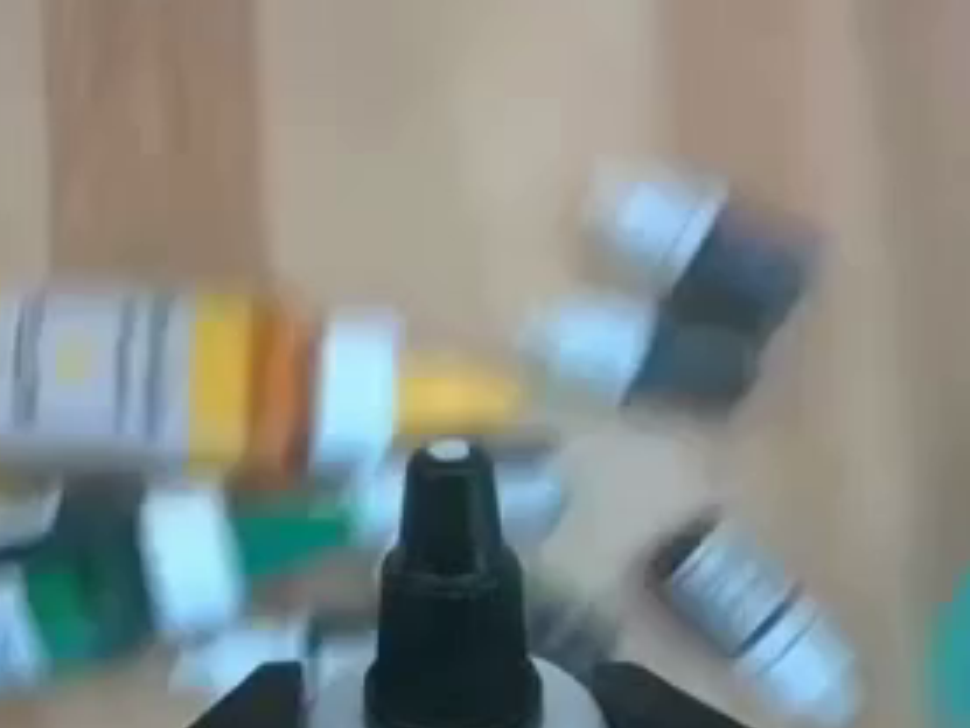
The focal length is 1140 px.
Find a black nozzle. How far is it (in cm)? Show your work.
Location: (449, 677)
Endpoints: (383, 603), (523, 603)
Size in pixels = 523 − 383 = 140 px
Real size ≈ 1.1 cm
Depth = focal length × real size ÷ size in pixels = 1140 × 1.1 ÷ 140 = 9.0 cm
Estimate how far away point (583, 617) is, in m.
0.234
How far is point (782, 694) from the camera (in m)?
0.226
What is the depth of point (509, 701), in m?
0.091
